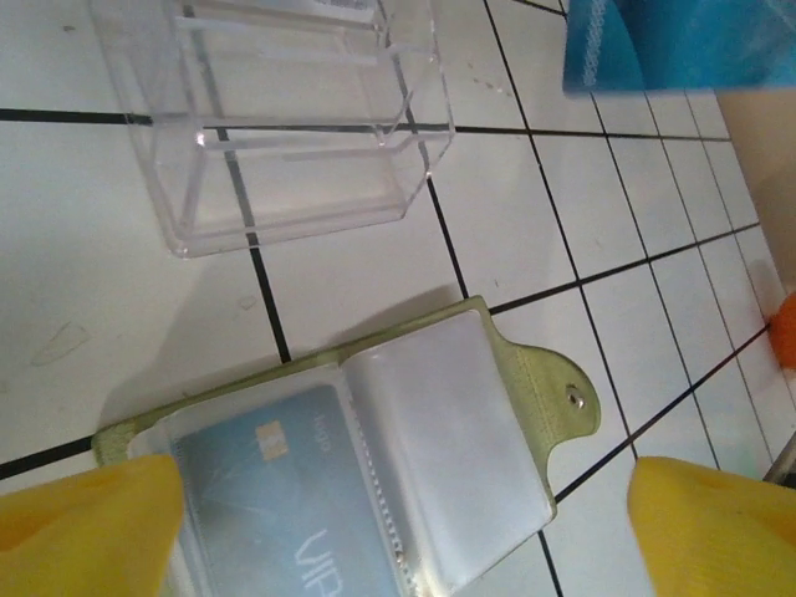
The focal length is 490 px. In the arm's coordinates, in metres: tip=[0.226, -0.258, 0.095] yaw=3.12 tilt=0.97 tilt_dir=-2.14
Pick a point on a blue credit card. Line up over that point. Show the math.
Blue credit card: pixel (282, 522)
Where the gripper would land: (253, 472)
Gap right in the picture ≈ 0.010 m
Gap up in the picture ≈ -0.016 m
Picture right, in the arm's axes = (cos(yaw), sin(yaw)) = (cos(3.12), sin(3.12)) = (-1.000, 0.022)
Picture up, in the arm's axes = (-sin(yaw), cos(yaw)) = (-0.022, -1.000)
Move = gap right × picture right + gap up × picture up = 0.010 × (-1.000, 0.022) + (-0.016) × (-0.022, -1.000) = (-0.010, 0.016) m
Target = tip + move = (0.226, -0.258) + (-0.010, 0.016) = (0.216, -0.242) m
Length of the move = √((-0.010)² + 0.016²) = 0.019 m
Lined up already (within 0.02 m)? 0.019 < 0.02, so yes
